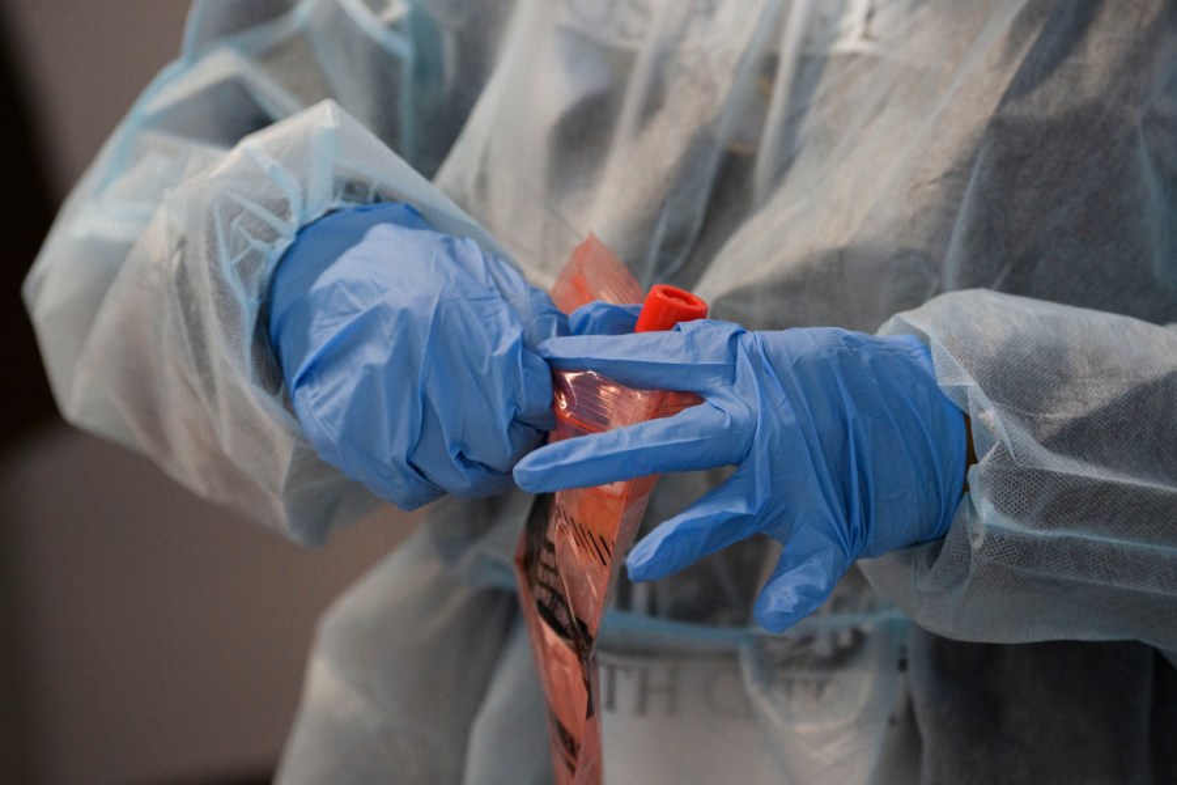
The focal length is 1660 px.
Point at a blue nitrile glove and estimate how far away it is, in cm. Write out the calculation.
Position in the image: (786, 448)
Opposite edges: (527, 455), (963, 475)
Size in the image = sqrt((963 - 527)^2 + (475 - 455)^2) = 436 px
True size: about 18.0 cm
Depth = focal length * true size / size in the image = 1660 * 18.0 / 436 = 68.5 cm
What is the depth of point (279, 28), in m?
0.885
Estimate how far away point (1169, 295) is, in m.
0.793
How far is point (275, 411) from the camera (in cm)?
76.1
